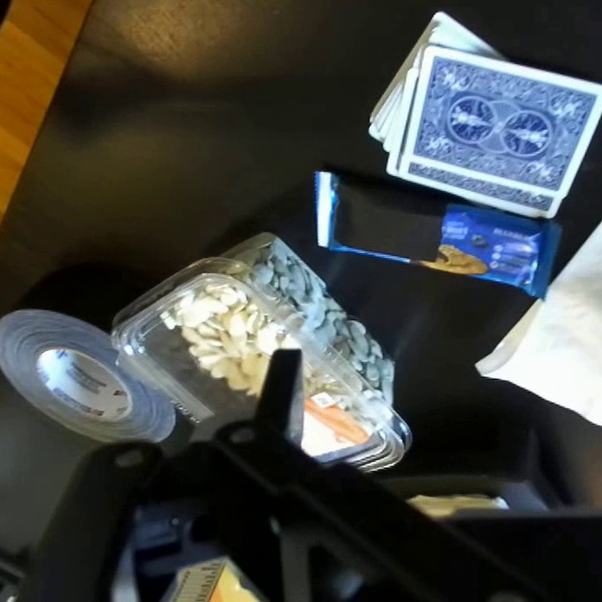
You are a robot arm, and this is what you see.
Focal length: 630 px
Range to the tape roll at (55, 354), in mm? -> 494 mm.
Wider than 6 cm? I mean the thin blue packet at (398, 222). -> No.
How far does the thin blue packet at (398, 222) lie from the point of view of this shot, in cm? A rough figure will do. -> 37 cm.
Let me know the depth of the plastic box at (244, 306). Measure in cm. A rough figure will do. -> 37 cm.
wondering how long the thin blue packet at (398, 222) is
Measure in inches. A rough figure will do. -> 5 in.
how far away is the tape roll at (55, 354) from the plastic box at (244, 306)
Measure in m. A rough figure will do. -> 0.21 m.
